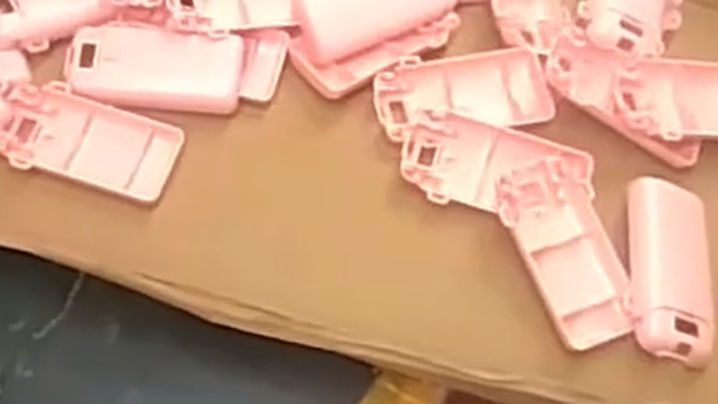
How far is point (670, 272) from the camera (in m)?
0.519
